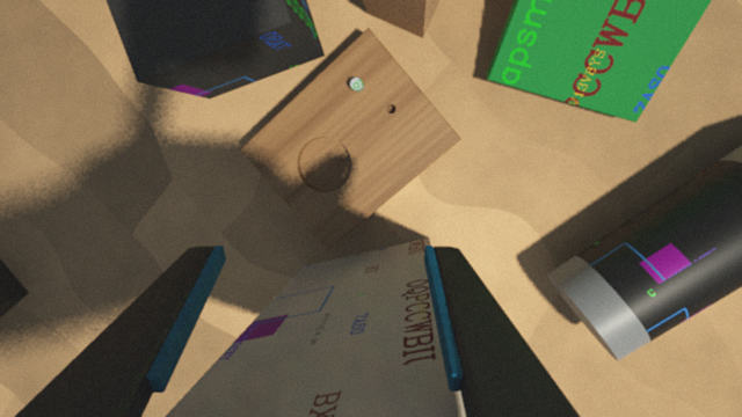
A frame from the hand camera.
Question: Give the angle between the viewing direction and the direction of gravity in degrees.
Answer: 11

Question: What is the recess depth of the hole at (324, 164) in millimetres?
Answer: 5

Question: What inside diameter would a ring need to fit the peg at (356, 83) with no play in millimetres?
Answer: 5

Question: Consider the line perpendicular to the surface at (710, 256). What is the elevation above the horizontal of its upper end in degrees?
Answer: 77

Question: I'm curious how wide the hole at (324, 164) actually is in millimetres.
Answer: 26

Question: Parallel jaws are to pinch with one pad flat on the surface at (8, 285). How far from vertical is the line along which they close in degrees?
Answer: 90

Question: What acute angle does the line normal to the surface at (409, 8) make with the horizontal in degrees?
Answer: 0

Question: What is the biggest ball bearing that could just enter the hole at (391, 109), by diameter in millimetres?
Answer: 4

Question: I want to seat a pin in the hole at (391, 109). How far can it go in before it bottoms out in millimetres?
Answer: 5

